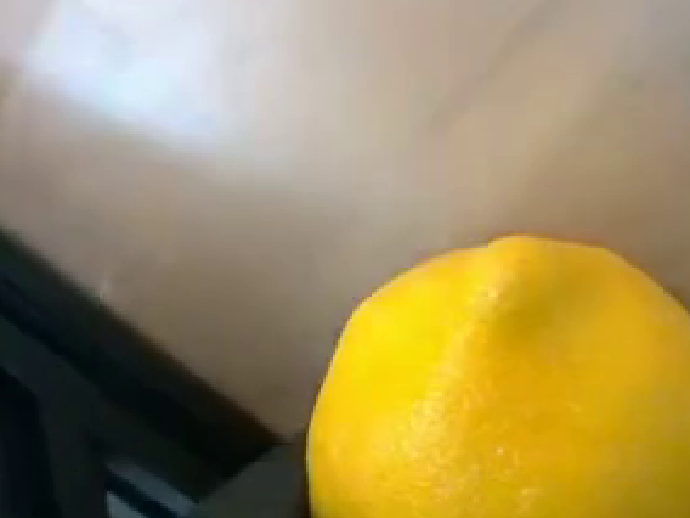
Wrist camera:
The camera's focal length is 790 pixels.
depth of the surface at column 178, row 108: 114 mm.
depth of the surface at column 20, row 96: 122 mm.
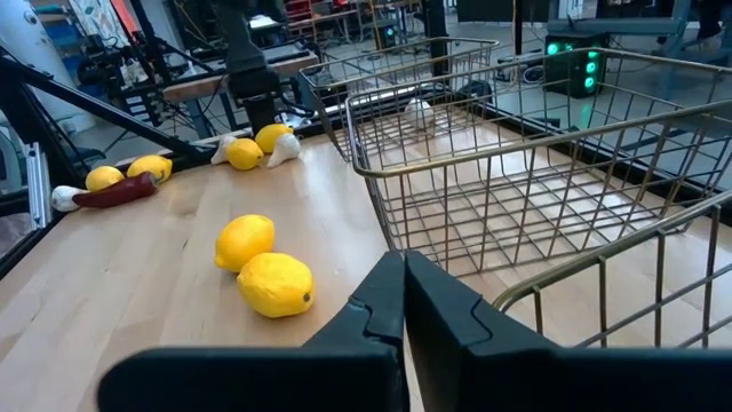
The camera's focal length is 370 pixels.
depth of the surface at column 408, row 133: 617 mm.
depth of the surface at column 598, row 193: 360 mm.
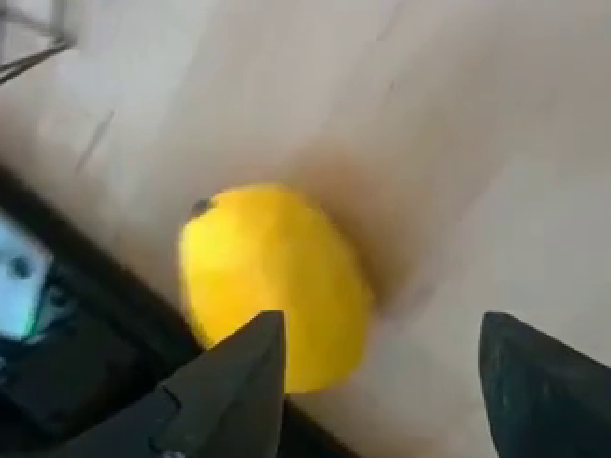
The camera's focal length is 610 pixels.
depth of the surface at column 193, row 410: 68 mm.
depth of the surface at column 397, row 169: 181 mm.
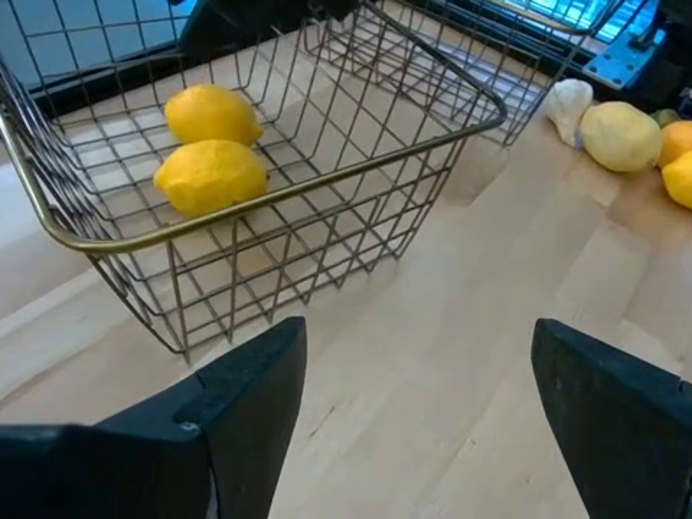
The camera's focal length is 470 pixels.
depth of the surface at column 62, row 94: 380 mm.
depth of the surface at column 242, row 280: 299 mm.
